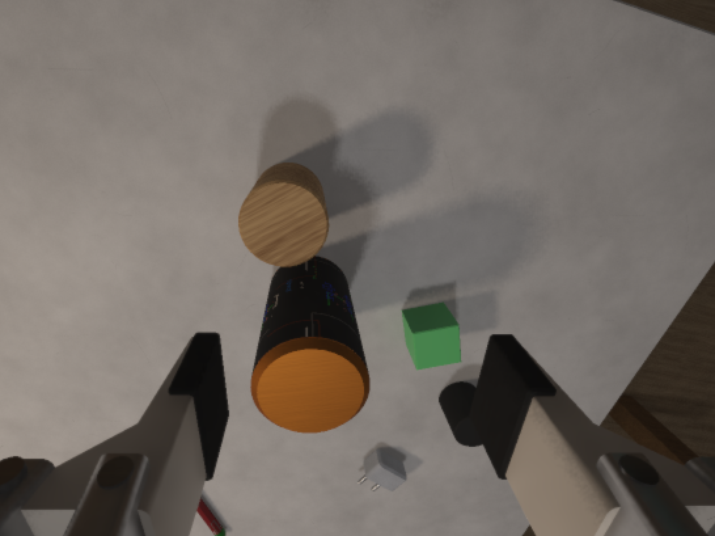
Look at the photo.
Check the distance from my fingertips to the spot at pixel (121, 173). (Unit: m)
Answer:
~0.254 meters
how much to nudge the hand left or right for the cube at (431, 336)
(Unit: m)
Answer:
0.082 meters right
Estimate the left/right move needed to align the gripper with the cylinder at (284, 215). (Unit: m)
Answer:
0.027 meters left
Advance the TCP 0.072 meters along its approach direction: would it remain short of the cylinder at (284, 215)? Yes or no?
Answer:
yes
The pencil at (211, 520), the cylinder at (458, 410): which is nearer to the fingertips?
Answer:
the cylinder
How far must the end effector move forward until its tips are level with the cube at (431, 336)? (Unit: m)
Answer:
~0.166 meters
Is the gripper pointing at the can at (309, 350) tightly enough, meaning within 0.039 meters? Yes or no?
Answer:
no
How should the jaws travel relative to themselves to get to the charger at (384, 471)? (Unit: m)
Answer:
0.058 meters right, 0.286 meters down, 0.174 meters forward
